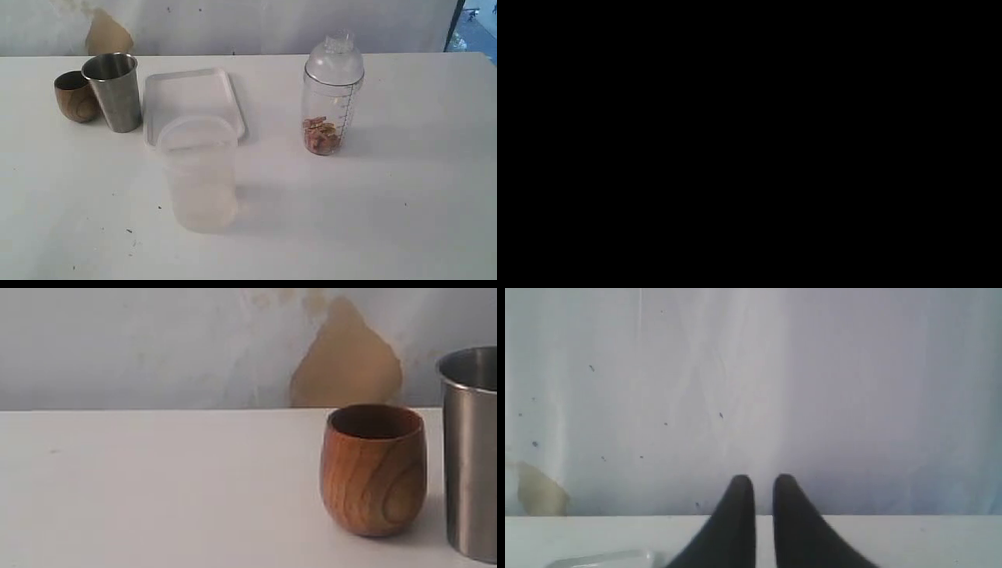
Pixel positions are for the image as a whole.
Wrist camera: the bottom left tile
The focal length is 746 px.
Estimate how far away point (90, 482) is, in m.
0.600
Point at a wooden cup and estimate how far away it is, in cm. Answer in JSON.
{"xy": [374, 468], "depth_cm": 47.4}
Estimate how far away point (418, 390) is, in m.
0.758
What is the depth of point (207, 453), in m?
0.647
